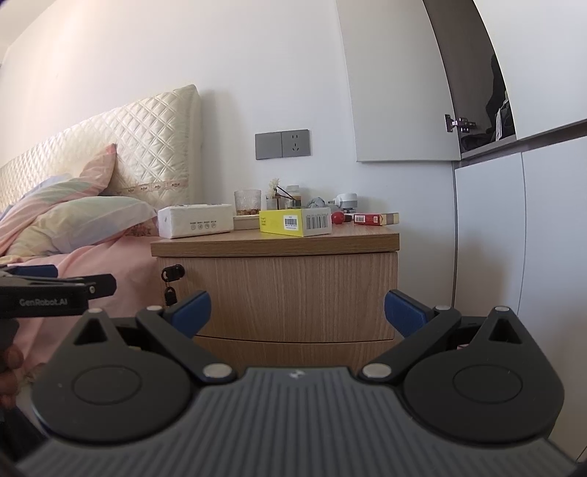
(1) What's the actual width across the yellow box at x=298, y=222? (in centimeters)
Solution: Around 3.9 cm across.
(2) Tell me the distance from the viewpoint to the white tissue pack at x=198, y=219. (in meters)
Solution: 0.486 m from the camera.
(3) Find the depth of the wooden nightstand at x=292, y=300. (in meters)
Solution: 0.398 m from the camera.
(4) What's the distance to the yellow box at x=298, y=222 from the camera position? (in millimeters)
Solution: It's 388 mm away.
